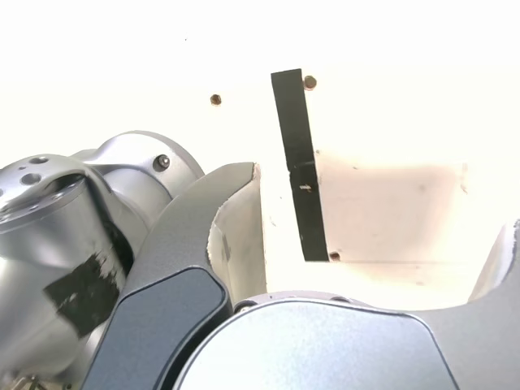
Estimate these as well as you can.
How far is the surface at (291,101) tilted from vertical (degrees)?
90
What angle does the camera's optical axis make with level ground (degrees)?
58
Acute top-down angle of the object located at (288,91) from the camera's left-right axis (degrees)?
78
